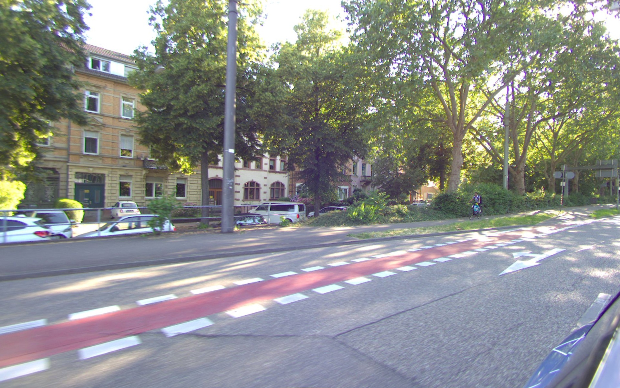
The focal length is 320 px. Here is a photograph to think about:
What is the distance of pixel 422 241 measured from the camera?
10255 millimetres

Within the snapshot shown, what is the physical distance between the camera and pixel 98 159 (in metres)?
27.7

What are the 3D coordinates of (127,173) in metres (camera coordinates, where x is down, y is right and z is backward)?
(-1.52, -16.32, -29.34)

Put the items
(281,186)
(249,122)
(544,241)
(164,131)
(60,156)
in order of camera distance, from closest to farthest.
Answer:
(544,241)
(164,131)
(249,122)
(60,156)
(281,186)

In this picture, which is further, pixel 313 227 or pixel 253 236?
pixel 313 227

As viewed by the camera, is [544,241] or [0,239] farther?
[544,241]

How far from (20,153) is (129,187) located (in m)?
12.1

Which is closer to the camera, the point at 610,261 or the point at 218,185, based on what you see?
the point at 610,261

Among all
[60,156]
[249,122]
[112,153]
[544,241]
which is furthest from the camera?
[112,153]

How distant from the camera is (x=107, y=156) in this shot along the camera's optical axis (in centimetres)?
2815

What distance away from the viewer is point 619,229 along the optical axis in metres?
14.3

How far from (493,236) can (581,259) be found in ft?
12.9

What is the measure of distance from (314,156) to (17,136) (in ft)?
63.1

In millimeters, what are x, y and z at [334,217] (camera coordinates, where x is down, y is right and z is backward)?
(1184, 1269, -14356)

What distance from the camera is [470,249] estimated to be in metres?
8.71

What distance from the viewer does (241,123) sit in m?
18.9

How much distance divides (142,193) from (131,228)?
2061cm

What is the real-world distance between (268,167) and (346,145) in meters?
16.7

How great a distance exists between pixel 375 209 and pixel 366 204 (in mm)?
807

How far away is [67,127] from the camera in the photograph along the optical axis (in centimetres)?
2630

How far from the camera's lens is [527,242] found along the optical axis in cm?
1020

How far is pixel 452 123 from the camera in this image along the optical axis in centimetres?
1991

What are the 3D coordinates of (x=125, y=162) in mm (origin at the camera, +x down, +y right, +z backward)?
(-2431, -16447, -29204)
